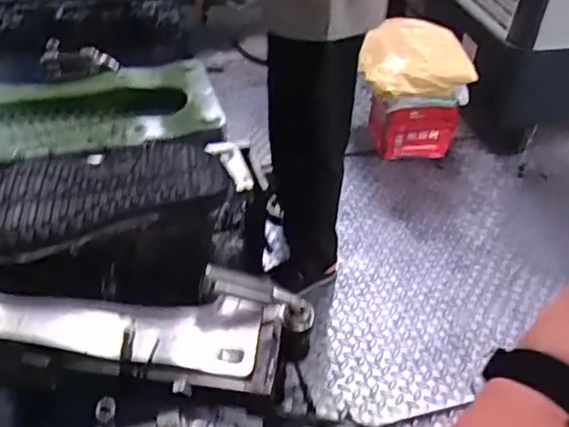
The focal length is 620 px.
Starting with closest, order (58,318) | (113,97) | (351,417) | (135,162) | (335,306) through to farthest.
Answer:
(58,318)
(135,162)
(113,97)
(351,417)
(335,306)

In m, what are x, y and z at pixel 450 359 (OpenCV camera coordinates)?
(0.395, 0.346, 1.461)

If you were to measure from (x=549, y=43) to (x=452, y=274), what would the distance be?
0.74 meters

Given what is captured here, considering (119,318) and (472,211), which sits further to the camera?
(472,211)

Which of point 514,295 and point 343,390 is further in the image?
point 514,295

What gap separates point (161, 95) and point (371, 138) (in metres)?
1.30

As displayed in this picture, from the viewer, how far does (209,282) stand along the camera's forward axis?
0.56m

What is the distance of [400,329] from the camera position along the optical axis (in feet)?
5.02

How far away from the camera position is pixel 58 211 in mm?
617

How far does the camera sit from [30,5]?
53.71 inches

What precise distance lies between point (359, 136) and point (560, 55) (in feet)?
2.15

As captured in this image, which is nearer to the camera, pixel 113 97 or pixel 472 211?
pixel 113 97

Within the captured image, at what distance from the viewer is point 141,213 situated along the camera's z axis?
62.5cm

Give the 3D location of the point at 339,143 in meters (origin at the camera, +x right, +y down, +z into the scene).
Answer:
(0.134, -0.170, 1.501)

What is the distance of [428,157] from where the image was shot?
2.04 meters

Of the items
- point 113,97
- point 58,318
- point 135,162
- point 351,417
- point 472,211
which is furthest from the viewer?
point 472,211

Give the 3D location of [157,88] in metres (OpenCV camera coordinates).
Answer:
(-0.176, -0.174, 0.870)

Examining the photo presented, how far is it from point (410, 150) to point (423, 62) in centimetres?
31.8

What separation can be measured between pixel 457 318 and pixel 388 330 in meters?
0.18

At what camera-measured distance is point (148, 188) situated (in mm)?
642

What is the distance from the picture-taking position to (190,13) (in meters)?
2.41

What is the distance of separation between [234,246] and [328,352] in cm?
69.9

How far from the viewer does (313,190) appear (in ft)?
5.17
